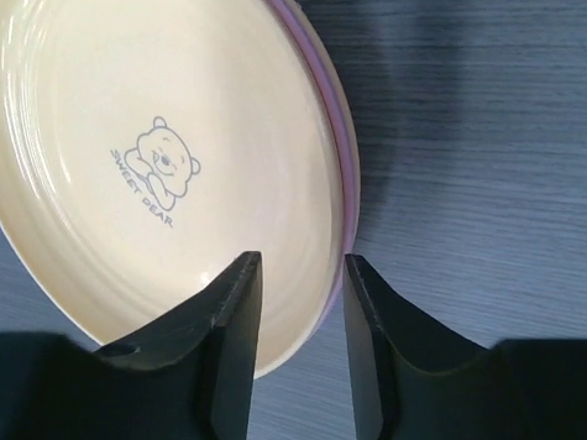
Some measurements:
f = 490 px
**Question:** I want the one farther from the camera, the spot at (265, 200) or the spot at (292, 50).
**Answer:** The spot at (265, 200).

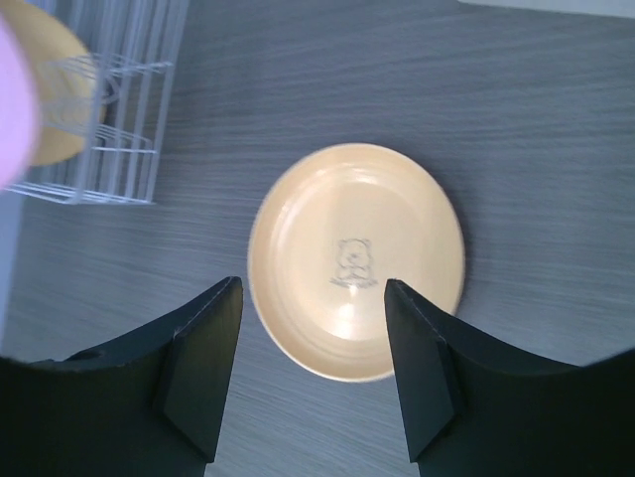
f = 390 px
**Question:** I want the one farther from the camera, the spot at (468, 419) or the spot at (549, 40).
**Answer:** The spot at (549, 40).

